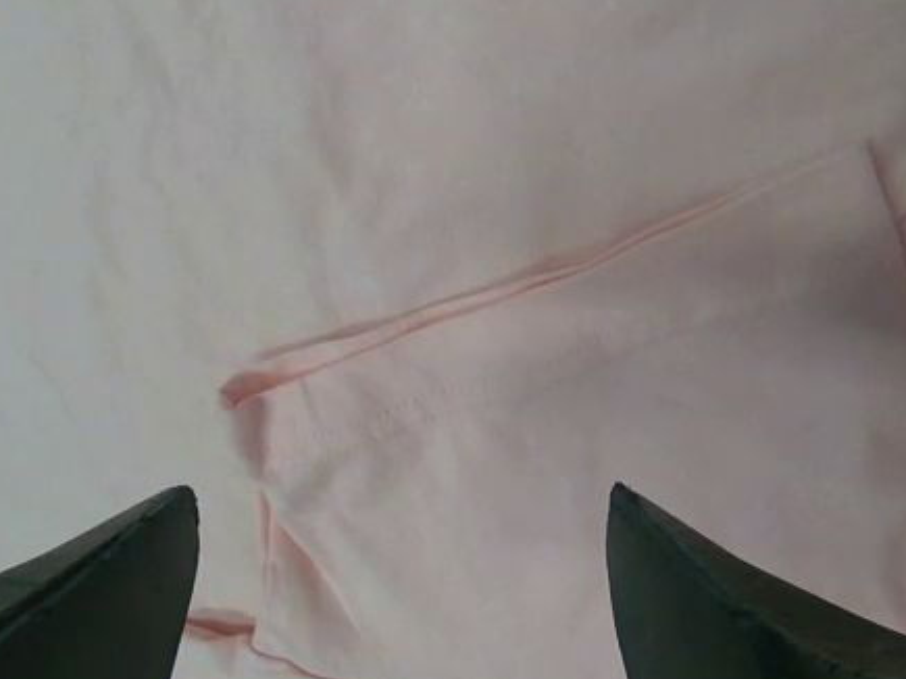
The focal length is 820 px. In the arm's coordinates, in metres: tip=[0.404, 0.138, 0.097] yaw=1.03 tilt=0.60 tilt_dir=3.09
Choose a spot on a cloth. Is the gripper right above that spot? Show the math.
Cloth: at (73, 161)
Going straight down, the gripper lands at: (503, 375)
Offset right in the picture: about -0.129 m
Offset up in the picture: about 0.054 m
Picture right, in the arm's axes = (cos(yaw), sin(yaw)) = (cos(1.03), sin(1.03)) = (0.515, 0.857)
Picture up, in the arm's axes = (-sin(yaw), cos(yaw)) = (-0.857, 0.515)
Move = offset right * picture right + offset up * picture up = -0.129 * (0.515, 0.857) + 0.054 * (-0.857, 0.515) = (-0.113, -0.083) m
New position = tip + move = (0.404, 0.138) + (-0.113, -0.083) = (0.291, 0.055) m
Length of the move = sqrt((-0.113)^2 + (-0.083)^2) = 0.140 m
Lined up (within 0.02 m)? 0.140 >= 0.02, so no
